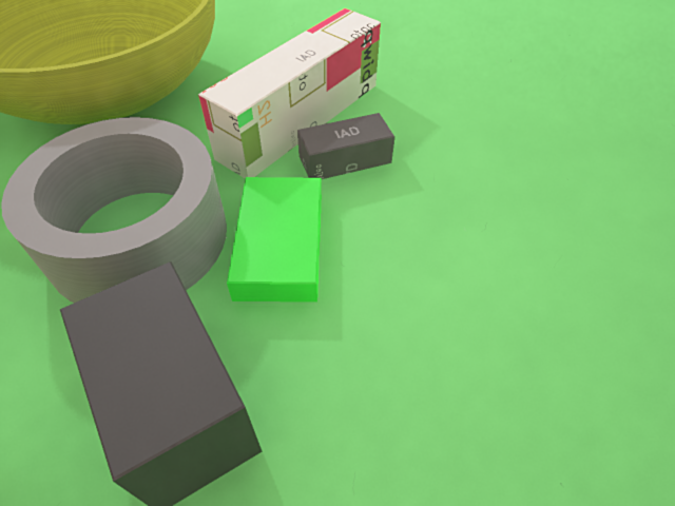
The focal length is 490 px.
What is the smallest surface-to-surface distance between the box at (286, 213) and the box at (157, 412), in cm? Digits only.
2.1

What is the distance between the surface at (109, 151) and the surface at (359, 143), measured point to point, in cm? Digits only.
15.2

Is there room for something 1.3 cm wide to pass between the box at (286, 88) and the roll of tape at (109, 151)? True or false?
True

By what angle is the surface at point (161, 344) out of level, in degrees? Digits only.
0

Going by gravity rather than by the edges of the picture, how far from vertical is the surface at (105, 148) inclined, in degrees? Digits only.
0

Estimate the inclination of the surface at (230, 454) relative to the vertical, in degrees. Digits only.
0

